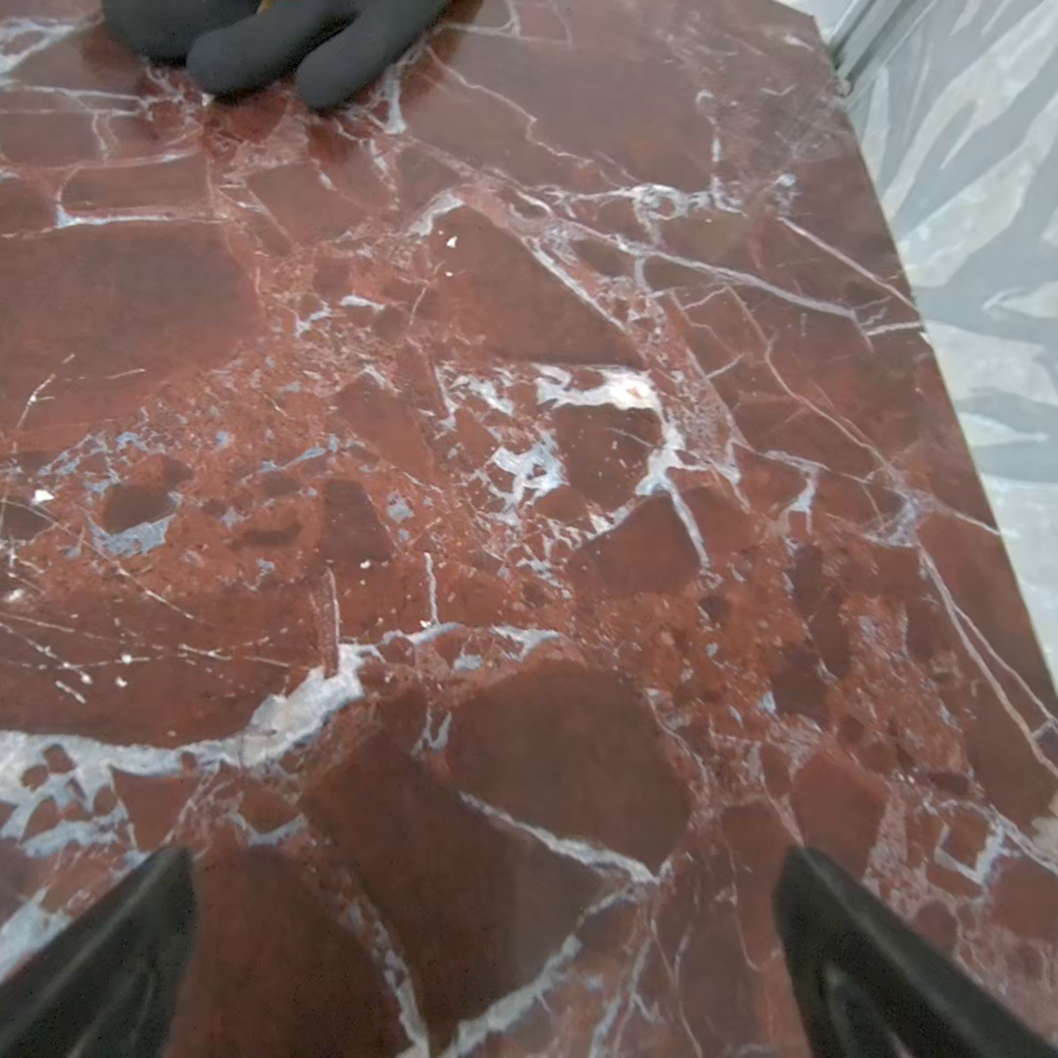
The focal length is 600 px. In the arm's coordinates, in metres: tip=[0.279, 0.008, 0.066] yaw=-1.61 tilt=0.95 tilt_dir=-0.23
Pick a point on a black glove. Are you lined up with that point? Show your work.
Black glove: at (334, 41)
Where the gripper would land if lowered straight down: (422, 861)
Gap right in the picture ≈ -0.053 m
Gap up in the picture ≈ 0.264 m
Picture right, in the arm's axes = (cos(yaw), sin(yaw)) = (cos(-1.61), sin(-1.61)) = (-0.039, -0.999)
Picture up, in the arm's axes = (-sin(yaw), cos(yaw)) = (0.999, -0.039)
Move = gap right * picture right + gap up * picture up = -0.053 * (-0.039, -0.999) + 0.264 * (0.999, -0.039) = (0.266, 0.043) m
New position = tip + move = (0.279, 0.008) + (0.266, 0.043) = (0.545, 0.051) m
Length of the move = sqrt(0.266^2 + 0.043^2) = 0.269 m
Lined up (within 0.02 m)? 0.269 >= 0.02, so no
